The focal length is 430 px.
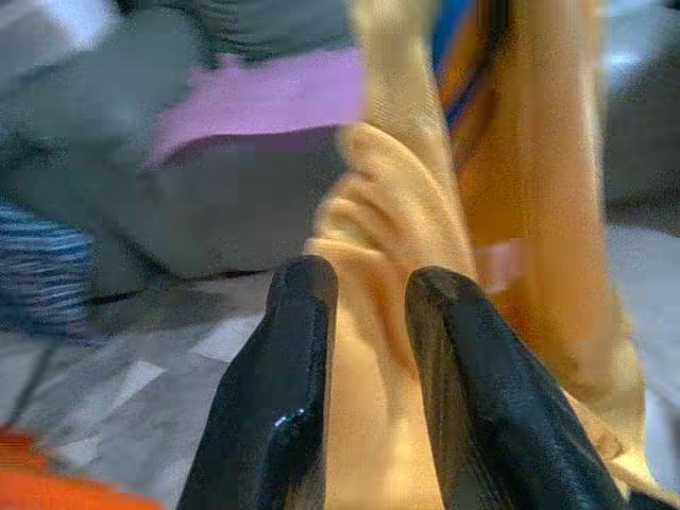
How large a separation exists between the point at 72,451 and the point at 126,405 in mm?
128

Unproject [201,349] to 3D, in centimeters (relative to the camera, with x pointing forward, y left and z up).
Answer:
(96.9, 32.2, -22.1)

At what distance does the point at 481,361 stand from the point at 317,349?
25 millimetres

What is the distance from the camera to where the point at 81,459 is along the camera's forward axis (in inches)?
33.82

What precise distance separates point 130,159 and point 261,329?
855 millimetres

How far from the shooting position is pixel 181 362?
3.142 feet

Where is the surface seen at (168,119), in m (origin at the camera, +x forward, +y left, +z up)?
(0.846, 0.346, 0.260)

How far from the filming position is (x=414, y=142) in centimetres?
12.6

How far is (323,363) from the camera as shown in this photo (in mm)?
63

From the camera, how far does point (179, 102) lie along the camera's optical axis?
911mm

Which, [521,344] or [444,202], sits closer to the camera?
[521,344]

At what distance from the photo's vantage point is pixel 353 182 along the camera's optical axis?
0.127m

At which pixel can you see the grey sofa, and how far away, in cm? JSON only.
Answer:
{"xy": [213, 213], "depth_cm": 85.3}

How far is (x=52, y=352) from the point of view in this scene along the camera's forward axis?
1074mm

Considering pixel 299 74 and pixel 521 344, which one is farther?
pixel 299 74

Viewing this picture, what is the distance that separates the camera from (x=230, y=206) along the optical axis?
33.17 inches
